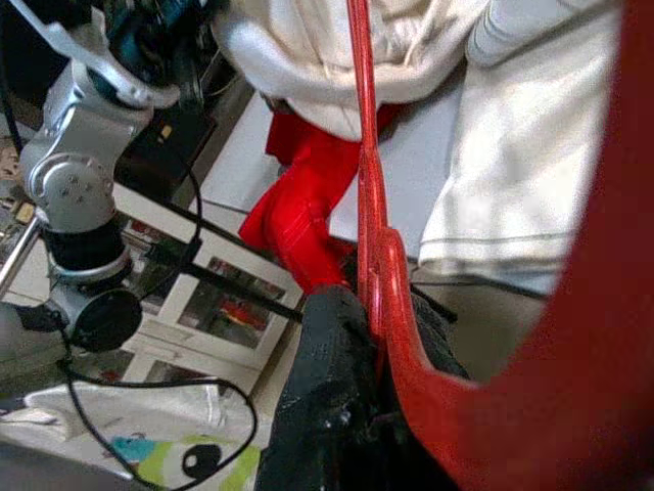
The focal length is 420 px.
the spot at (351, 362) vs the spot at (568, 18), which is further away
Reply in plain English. The more distant is the spot at (568, 18).
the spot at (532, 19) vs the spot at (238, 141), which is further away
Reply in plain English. The more distant is the spot at (238, 141).
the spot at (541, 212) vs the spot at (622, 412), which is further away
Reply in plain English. The more distant is the spot at (541, 212).
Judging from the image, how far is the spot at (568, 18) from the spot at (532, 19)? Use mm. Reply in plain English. About 19 mm, straight-line.
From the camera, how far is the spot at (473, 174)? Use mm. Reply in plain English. Maybe 266 mm.
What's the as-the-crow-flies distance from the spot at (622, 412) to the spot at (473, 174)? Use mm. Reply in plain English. Around 212 mm, point to point.
